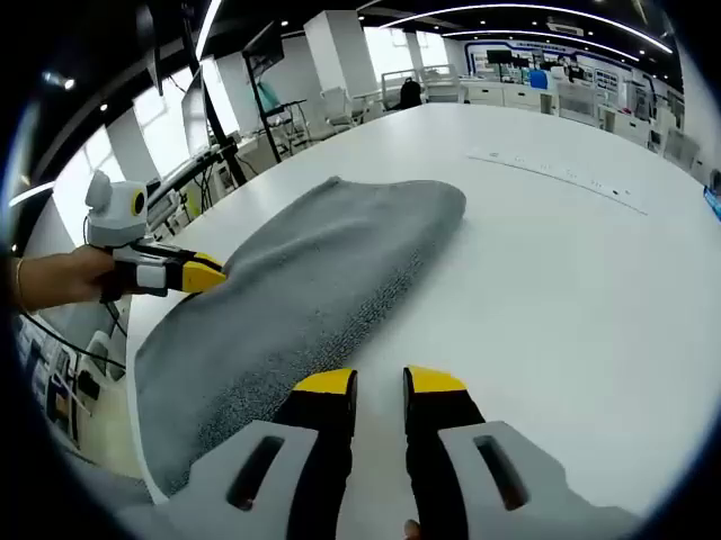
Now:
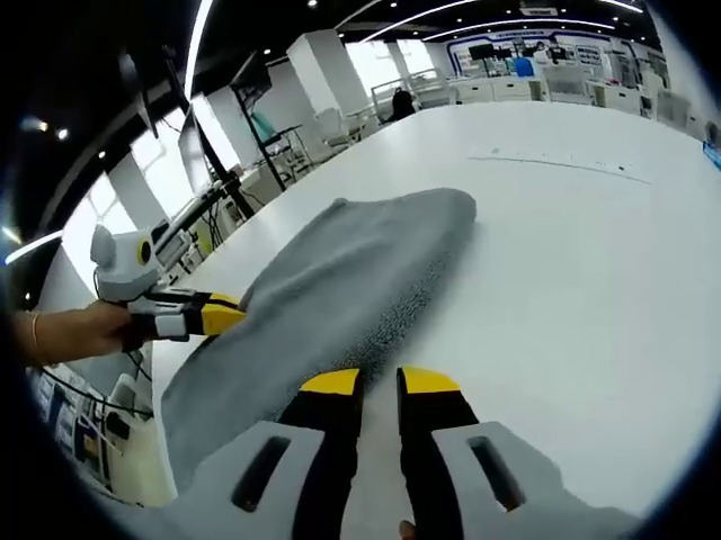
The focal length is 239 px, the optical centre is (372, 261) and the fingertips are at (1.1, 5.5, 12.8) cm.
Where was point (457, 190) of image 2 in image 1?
[450, 185]
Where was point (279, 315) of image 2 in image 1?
[263, 281]
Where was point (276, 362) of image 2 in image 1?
[260, 325]
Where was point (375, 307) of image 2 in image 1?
[359, 286]
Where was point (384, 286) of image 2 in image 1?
[370, 266]
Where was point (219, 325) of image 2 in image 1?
[198, 283]
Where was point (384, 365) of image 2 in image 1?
[363, 341]
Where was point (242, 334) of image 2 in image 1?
[223, 296]
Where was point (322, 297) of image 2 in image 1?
[307, 269]
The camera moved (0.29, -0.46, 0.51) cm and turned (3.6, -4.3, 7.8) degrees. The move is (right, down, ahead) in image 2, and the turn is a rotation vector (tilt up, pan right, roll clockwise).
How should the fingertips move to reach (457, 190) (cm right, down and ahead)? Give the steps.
In image 1: (450, 185)
Lens distortion: small
Without the rotation = (450, 185) rotated by (-3.6, 4.3, -7.8) degrees = (458, 188)
Shift in y = 188 - 190 = -2 px, too small to triangulate
Estimated depth ≈ 19.5 cm
Right of the camera ≈ 7.5 cm
Down from the camera ≈ -6.3 cm
Offset = (right, down, depth) - fingertips = (7.5, -6.3, 19.5) - (1.1, 5.5, 12.8) = (6.4, -11.8, 6.7) cm
If I closed now, would that point be between the fingertips? no
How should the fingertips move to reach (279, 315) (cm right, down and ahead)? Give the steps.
In image 1: (263, 281)
Lens distortion: small
Without the rotation = (263, 281) rotated by (-3.6, 4.3, -7.8) degrees = (288, 309)
Shift in x = 288 - 279 = 9 px, too small to triangulate
Estimated depth ≈ 17.8 cm
Right of the camera ≈ -7.5 cm
Down from the camera ≈ 4.3 cm
Offset = (right, down, depth) - fingertips = (-7.5, 4.3, 17.8) - (1.1, 5.5, 12.8) = (-8.6, -1.2, 5.0) cm
If I closed now, would that point be between the fingertips? no
